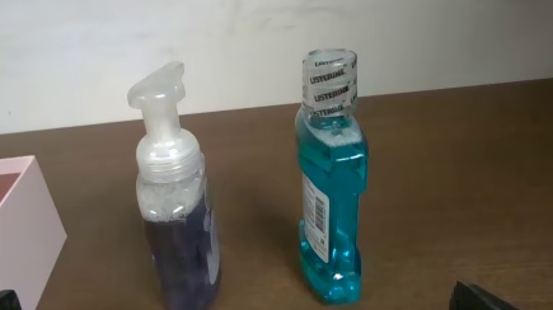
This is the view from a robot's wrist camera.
Q: If you flipped this picture across its horizontal axis, on which side of the pale pump bottle at (172, 182) would the blue mouthwash bottle at (333, 150) be: right or left?
A: right
Q: Suppose the blue mouthwash bottle at (333, 150) is moved to where the pale pump bottle at (172, 182) now sits. Which way does it go in the image, left or right?
A: left
